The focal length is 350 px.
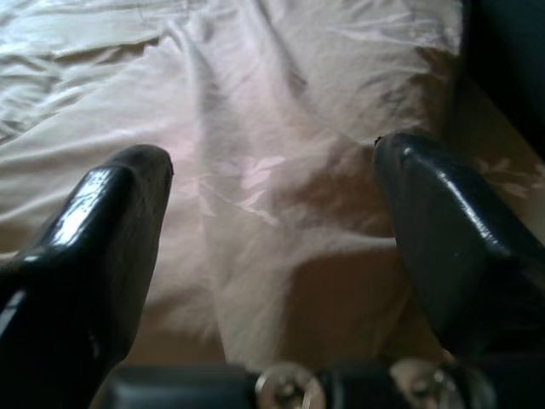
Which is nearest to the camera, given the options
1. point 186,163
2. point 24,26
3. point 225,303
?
point 225,303

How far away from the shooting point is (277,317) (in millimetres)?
151

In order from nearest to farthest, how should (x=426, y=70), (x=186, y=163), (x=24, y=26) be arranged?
(x=186, y=163) < (x=426, y=70) < (x=24, y=26)

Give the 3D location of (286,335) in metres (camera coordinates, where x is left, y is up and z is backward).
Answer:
(-0.004, -0.058, -0.149)

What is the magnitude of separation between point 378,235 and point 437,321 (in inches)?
5.05

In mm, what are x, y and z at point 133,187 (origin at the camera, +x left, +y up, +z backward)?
(29, 3, -68)

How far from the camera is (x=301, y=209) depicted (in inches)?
7.37

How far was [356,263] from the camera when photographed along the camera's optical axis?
17.6cm

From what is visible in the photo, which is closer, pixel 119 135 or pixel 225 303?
pixel 225 303

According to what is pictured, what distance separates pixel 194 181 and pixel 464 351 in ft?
0.625

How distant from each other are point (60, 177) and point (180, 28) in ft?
0.859

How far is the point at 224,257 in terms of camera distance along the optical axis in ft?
0.581

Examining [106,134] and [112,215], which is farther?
[106,134]

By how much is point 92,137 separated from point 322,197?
0.206 metres

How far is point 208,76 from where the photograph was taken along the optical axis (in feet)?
1.106

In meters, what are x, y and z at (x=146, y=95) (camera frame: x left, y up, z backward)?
(0.126, 0.102, -0.327)

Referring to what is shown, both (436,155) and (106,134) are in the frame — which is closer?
(436,155)

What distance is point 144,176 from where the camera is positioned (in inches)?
2.92

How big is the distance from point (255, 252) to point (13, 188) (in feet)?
0.668

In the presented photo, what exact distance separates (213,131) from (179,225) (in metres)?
0.091

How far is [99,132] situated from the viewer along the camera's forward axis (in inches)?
11.31

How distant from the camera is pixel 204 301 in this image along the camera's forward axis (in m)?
0.170

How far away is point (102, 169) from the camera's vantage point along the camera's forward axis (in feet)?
0.224
